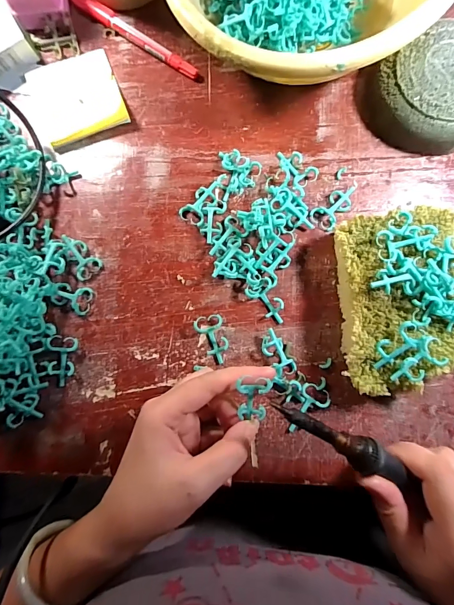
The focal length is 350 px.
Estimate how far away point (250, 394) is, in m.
0.24
